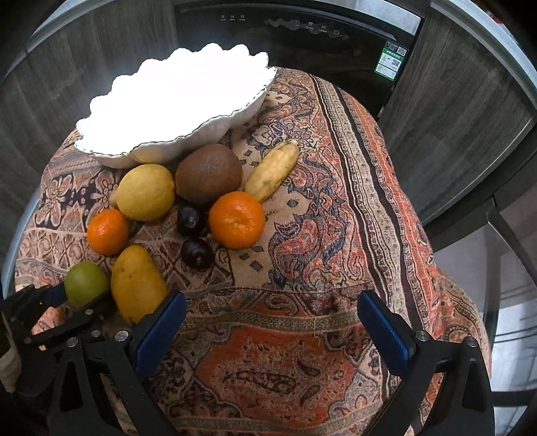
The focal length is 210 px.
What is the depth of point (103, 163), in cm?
15.4
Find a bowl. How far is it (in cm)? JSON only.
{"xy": [180, 103], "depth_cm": 25.5}
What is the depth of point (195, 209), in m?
0.17
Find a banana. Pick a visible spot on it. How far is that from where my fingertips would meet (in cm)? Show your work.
Where the fingertips would meet: pixel (272, 287), depth ≈ 12.9 cm
Banana: pixel (265, 179), depth ≈ 18.5 cm
Forward = object depth - fingertip depth = 18.5 - 12.9 = 5.6 cm
Right of the fingertips ≈ -0.6 cm
Down from the fingertips ≈ -8.3 cm
Straight-line distance = sqrt(forward^2 + right^2 + down^2) = sqrt(5.6^2 + (-0.6)^2 + (-8.3)^2) = 10.0 cm
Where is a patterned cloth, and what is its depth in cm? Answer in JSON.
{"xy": [271, 351], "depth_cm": 14.4}
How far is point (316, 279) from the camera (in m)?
0.17
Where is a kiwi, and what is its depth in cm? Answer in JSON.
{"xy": [209, 173], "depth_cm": 16.4}
